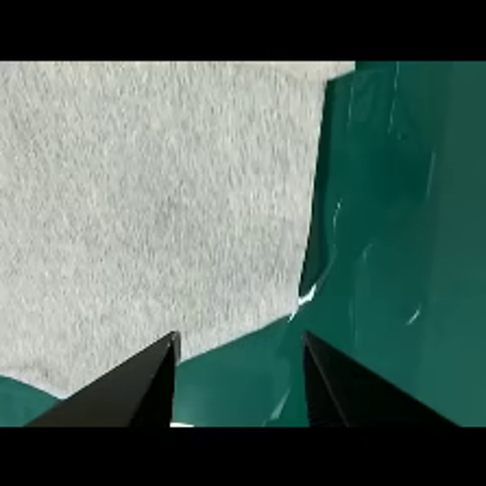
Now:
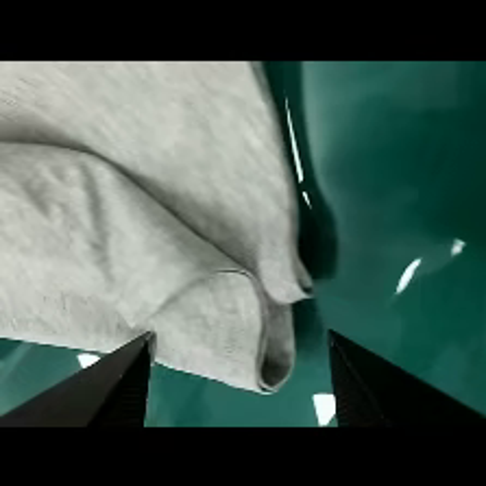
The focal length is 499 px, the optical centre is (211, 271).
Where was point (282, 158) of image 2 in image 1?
moved
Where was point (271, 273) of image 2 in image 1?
moved
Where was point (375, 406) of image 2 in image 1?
on the gripper
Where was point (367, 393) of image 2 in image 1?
on the gripper
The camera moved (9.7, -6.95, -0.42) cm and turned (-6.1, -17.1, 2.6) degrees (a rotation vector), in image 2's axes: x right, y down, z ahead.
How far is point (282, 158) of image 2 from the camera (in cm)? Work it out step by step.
In image 1: it moved, so can't triangulate
Depth by eye ≈ 20.3 cm
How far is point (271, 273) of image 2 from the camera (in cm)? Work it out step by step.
In image 1: it moved, so can't triangulate
Depth by eye ≈ 23.0 cm
